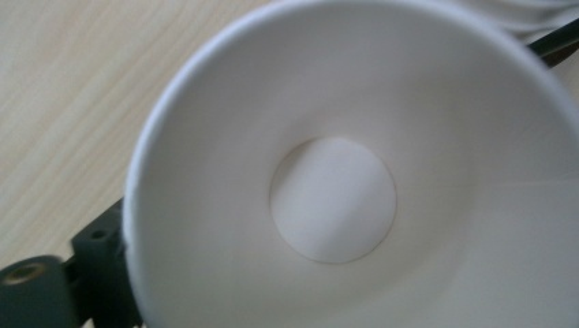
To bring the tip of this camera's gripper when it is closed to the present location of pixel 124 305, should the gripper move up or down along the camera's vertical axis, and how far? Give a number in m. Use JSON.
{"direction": "down", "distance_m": 0.020}

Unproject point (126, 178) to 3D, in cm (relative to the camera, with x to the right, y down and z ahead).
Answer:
(-8.7, 0.7, 15.7)

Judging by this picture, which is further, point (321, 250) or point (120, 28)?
point (120, 28)

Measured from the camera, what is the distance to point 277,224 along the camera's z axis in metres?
0.12

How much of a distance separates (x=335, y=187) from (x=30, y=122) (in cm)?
17.2

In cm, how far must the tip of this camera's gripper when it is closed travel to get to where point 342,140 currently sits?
2.2

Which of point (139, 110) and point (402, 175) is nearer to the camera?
point (402, 175)

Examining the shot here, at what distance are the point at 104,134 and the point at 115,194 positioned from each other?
34mm

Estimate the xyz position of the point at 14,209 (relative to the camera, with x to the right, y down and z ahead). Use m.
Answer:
(-0.151, 0.025, 0.161)

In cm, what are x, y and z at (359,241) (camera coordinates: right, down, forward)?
(2.7, 3.0, 11.5)

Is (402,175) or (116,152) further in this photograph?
(116,152)

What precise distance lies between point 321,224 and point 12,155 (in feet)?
0.57

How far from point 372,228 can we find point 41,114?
18.6 cm

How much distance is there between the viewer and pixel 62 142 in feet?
0.53

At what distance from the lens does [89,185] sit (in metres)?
0.16

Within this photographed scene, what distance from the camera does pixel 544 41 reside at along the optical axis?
0.13m

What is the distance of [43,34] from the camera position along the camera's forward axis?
16.9 centimetres

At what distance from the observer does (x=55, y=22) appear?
0.17 m

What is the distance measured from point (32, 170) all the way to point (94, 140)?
3.9 centimetres

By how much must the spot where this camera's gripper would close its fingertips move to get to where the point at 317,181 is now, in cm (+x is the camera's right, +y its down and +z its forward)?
(0.2, 0.0, 1.3)

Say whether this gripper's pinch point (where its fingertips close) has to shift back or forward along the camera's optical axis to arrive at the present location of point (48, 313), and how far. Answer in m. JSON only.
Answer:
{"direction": "back", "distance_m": 0.065}

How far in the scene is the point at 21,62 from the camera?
168 mm

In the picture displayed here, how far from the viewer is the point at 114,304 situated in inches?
2.27

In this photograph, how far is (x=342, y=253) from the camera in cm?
11.4

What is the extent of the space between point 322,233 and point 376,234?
2.1cm
